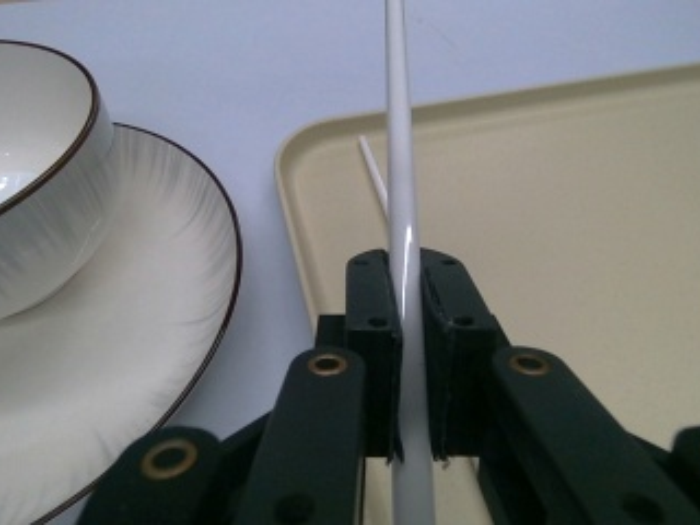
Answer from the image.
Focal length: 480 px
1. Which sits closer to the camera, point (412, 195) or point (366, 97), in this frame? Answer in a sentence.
Looking at point (412, 195) and point (366, 97), what sits nearer the lens is point (412, 195).
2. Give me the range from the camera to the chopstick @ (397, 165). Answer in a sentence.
In this image, the depth of the chopstick @ (397, 165) is roughly 12.3 centimeters.
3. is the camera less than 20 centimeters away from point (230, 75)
no
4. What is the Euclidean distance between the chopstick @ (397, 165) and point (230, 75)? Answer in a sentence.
The chopstick @ (397, 165) and point (230, 75) are 21.2 centimeters apart.
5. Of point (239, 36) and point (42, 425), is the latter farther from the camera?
no
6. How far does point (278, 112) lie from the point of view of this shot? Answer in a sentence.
Point (278, 112) appears at a camera distance of 27.1 centimeters.
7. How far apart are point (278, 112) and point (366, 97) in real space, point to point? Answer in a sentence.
Going straight from point (278, 112) to point (366, 97) covers 5.3 centimeters.
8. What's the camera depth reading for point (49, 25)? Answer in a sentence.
Point (49, 25) lies at roughly 33.2 centimeters from the camera.
